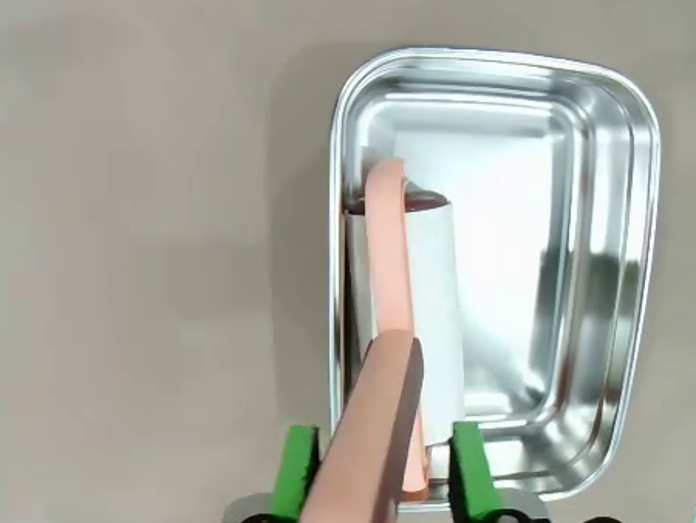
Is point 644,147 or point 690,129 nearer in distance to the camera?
point 644,147

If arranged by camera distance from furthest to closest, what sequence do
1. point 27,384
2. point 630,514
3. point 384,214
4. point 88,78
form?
point 630,514 → point 27,384 → point 88,78 → point 384,214

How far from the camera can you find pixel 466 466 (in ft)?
0.40

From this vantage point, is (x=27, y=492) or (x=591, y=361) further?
(x=27, y=492)

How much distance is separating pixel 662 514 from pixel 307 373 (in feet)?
0.82

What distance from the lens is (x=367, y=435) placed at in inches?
4.92

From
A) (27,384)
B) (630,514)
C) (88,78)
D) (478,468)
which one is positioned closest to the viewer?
(478,468)

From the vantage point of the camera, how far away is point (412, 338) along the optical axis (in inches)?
6.85

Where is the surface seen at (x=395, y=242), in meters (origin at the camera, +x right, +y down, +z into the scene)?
(0.015, -0.006, 0.182)

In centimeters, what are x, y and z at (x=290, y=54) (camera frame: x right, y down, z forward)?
(-2.6, -9.1, 23.5)

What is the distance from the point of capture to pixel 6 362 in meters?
0.26

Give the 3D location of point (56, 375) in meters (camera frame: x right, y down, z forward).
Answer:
(-0.151, 0.056, 0.260)

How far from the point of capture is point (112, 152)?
0.785 feet

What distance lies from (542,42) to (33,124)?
24.1 cm

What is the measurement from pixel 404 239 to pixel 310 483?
0.09 metres

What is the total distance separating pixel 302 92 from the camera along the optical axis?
239mm

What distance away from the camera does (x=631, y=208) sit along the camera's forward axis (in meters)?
0.21

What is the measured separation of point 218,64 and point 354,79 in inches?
3.19

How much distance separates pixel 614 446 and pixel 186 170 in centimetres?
22.6

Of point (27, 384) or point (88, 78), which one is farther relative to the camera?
point (27, 384)

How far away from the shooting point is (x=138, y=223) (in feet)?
0.81

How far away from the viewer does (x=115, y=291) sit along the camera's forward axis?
0.829 feet
